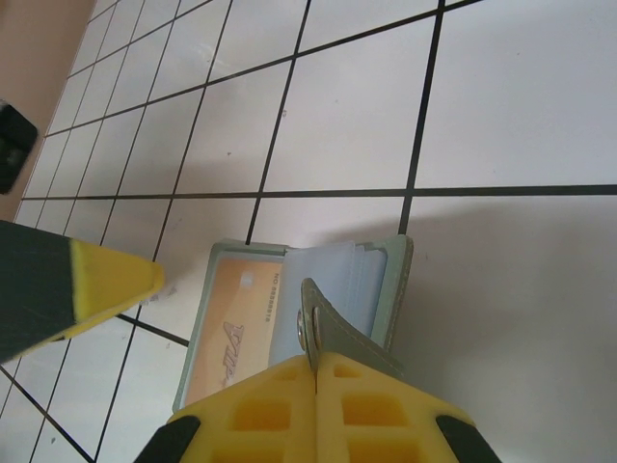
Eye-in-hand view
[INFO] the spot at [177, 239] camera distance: 28.1 centimeters
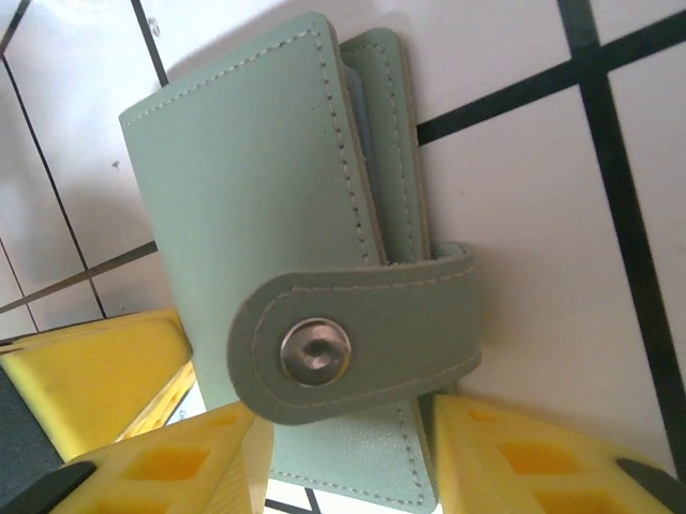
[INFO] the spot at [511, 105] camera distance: 7.1 centimeters
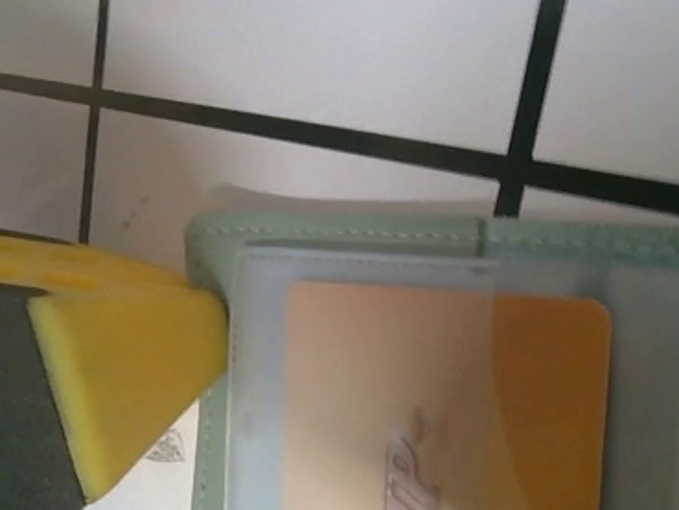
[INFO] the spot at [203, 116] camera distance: 14.3 centimeters
